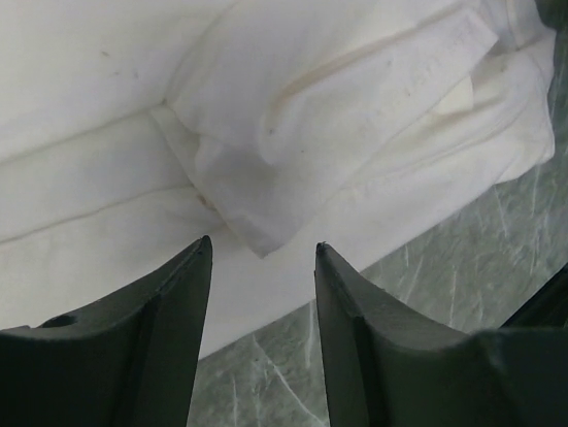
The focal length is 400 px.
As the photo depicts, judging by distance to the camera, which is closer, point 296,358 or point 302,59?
point 302,59

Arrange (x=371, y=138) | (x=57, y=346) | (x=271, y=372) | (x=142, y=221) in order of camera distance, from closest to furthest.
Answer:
(x=57, y=346) → (x=142, y=221) → (x=371, y=138) → (x=271, y=372)

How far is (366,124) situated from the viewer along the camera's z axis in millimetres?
209

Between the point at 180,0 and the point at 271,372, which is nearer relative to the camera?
the point at 180,0

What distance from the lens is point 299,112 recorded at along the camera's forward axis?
186 millimetres

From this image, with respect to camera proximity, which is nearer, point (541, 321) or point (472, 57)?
point (472, 57)

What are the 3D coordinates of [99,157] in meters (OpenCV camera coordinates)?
(-0.078, -0.024, 0.169)

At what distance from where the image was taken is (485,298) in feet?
1.078

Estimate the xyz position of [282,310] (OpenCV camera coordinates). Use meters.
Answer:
(-0.001, 0.056, 0.234)

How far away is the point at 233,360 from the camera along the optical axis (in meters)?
0.226

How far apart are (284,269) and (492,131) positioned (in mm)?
157

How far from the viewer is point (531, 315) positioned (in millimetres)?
366

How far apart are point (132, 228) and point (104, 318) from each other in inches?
4.43

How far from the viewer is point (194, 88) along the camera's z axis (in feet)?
0.555

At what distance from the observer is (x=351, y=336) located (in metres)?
0.076

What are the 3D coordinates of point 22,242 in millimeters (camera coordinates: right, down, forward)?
(-107, 12, 163)

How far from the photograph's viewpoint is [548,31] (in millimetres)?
291

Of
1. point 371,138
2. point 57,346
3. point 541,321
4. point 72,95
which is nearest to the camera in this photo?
point 57,346

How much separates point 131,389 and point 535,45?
325 mm

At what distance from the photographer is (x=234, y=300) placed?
0.217 m

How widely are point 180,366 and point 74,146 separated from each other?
0.106 m

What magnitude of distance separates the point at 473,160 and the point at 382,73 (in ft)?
0.350

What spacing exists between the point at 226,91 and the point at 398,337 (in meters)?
0.131
